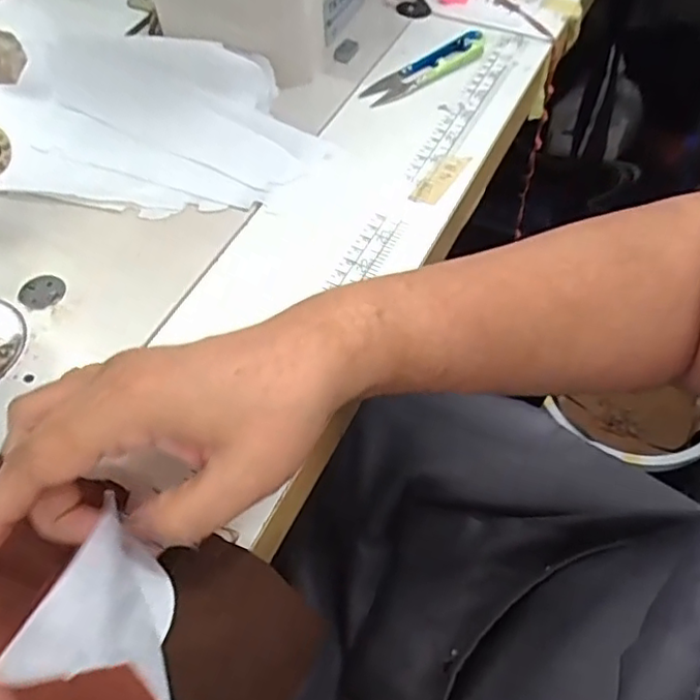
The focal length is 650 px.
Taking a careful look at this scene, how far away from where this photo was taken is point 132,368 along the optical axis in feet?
0.794

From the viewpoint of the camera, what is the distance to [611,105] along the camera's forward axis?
2.549 ft

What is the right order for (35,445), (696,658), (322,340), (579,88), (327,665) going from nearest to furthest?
1. (696,658)
2. (35,445)
3. (322,340)
4. (327,665)
5. (579,88)

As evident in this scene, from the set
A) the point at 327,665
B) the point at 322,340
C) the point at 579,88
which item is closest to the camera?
the point at 322,340

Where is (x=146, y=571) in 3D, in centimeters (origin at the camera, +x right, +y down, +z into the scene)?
(-8.4, 9.2, 26.8)

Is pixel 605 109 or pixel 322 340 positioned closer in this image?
pixel 322 340

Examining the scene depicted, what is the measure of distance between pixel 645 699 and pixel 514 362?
14.4cm

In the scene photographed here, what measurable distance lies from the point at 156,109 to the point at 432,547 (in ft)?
1.170

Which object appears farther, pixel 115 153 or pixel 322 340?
pixel 115 153

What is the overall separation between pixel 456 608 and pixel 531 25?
0.430 meters

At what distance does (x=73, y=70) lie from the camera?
17.67 inches

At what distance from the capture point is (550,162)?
0.907 metres

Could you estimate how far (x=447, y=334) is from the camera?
0.902 feet

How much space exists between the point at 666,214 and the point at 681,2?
625 millimetres

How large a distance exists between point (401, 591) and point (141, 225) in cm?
31.3

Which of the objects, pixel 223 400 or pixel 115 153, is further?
pixel 115 153

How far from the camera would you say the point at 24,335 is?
1.157 ft

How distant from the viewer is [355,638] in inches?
18.99

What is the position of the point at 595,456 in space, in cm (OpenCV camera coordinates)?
(19.1, 8.3, 49.0)

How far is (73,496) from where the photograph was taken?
0.257 metres

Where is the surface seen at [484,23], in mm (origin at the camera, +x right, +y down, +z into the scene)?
(104, -249, 512)

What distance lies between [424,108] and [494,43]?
0.095 m

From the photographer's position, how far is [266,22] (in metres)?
0.437
